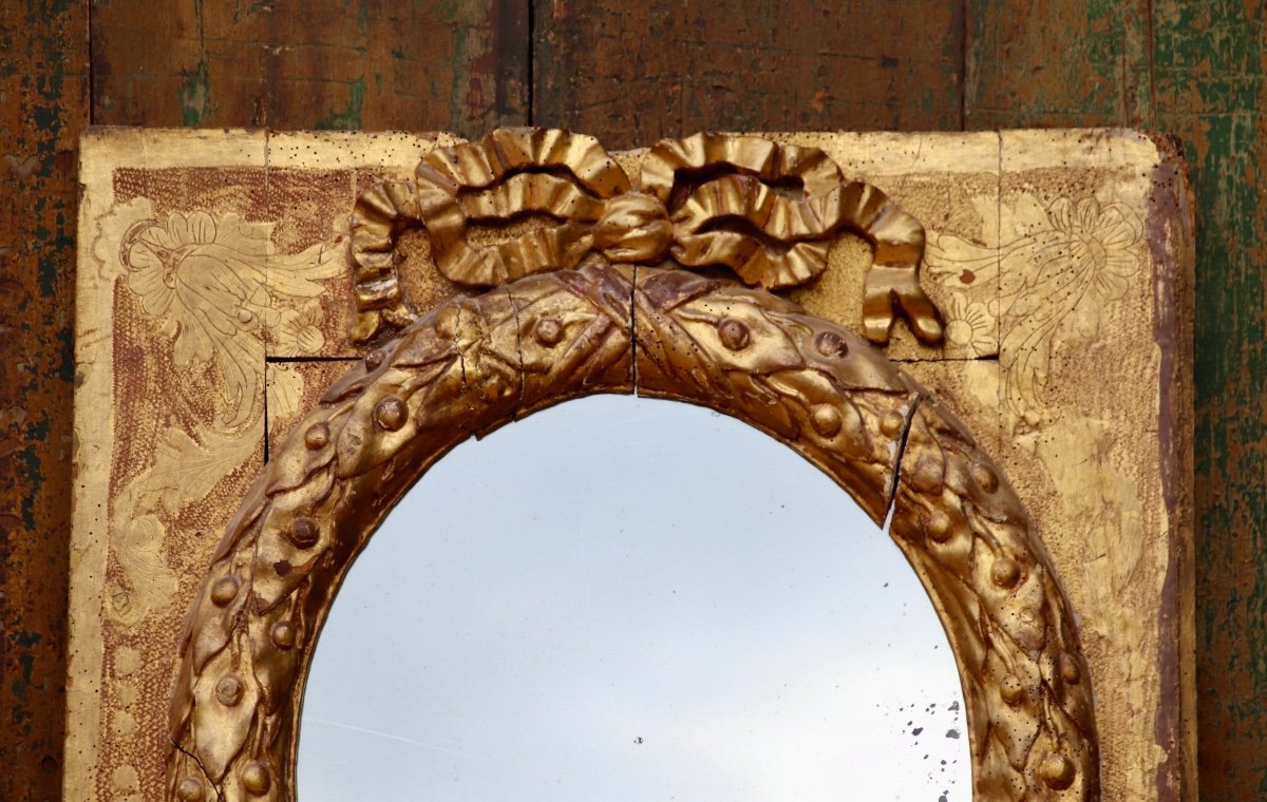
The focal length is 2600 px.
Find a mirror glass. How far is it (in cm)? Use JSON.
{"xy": [632, 629], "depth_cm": 99.9}
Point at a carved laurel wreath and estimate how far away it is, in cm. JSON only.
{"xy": [629, 345], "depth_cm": 101.3}
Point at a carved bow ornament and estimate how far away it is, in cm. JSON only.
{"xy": [631, 220], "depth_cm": 102.7}
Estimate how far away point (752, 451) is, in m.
1.011
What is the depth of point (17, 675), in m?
1.114
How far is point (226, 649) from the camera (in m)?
1.002
